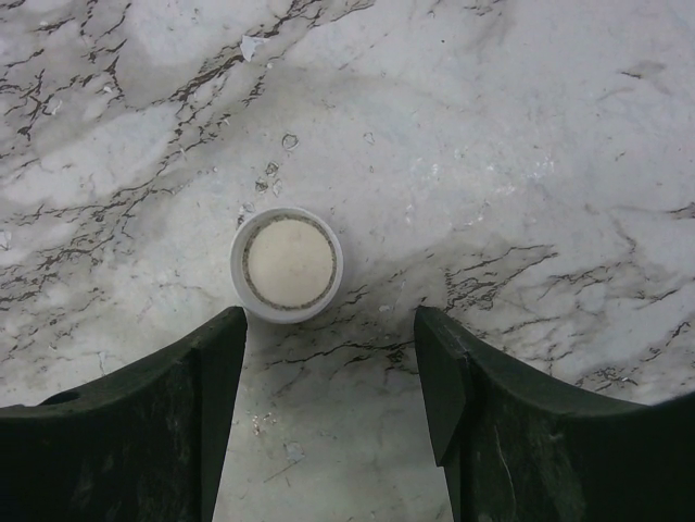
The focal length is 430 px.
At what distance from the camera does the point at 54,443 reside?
50mm

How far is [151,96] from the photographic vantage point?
157mm

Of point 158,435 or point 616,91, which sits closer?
point 158,435

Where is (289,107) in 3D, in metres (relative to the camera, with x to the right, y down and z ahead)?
(-0.022, -0.056, 0.153)

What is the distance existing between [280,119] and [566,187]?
103mm

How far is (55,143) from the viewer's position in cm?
16.1

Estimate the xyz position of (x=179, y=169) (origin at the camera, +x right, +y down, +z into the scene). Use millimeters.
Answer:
(-63, -35, 157)

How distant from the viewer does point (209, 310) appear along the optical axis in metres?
0.159

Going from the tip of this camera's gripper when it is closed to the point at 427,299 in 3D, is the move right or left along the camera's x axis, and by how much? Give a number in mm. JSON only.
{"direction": "right", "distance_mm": 34}

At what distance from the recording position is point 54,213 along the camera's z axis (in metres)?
0.162

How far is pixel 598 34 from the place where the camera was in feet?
0.473

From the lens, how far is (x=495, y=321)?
15.1 cm

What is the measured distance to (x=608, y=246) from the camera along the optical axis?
147 millimetres

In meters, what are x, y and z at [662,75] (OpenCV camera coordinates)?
(0.106, -0.063, 0.143)

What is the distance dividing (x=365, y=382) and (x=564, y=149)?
0.353 feet

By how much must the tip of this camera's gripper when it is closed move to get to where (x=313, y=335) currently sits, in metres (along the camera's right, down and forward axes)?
(-0.006, 0.008, 0.007)

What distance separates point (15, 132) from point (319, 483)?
0.578 feet

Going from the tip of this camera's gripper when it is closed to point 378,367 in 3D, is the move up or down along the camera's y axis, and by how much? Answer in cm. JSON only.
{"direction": "down", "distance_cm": 1.9}

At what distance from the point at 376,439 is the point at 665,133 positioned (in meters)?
0.147

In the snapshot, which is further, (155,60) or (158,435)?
(155,60)

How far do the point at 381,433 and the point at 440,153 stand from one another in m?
0.103

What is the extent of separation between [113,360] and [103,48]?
117 millimetres

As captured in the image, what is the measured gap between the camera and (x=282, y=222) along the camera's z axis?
155mm

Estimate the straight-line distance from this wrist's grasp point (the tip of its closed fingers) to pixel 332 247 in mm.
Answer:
24
